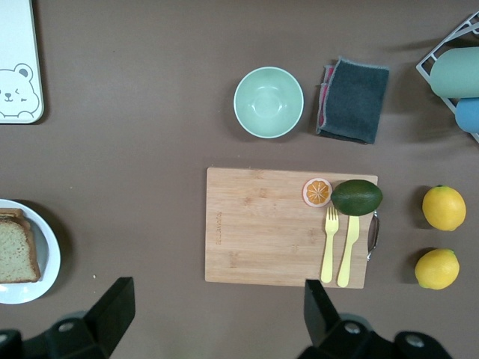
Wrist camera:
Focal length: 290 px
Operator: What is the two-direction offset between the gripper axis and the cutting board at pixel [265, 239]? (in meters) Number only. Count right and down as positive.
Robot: [0.063, 0.106]
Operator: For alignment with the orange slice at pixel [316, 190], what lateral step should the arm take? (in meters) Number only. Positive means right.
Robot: 0.160
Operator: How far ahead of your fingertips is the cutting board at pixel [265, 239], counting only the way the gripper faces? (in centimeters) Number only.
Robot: 40.6
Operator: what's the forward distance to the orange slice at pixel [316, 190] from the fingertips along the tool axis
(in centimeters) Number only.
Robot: 39.3
